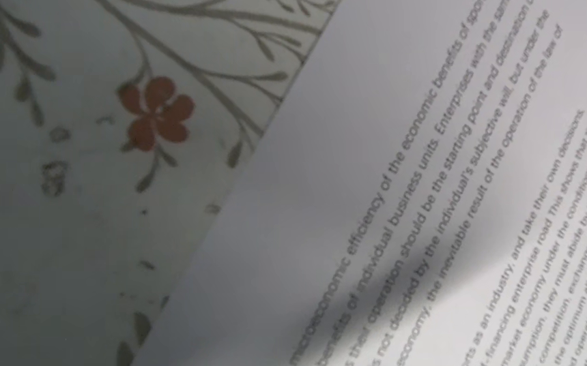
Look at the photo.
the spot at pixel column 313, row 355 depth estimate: 0.110 metres.
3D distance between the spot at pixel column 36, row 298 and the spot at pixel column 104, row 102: 0.035 metres.
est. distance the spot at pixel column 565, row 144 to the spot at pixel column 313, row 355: 0.090 metres.
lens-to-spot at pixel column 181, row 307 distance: 0.104 metres.
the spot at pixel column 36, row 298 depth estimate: 0.100 metres.
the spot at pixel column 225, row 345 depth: 0.106 metres.
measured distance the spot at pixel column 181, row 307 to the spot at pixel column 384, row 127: 0.057 metres.
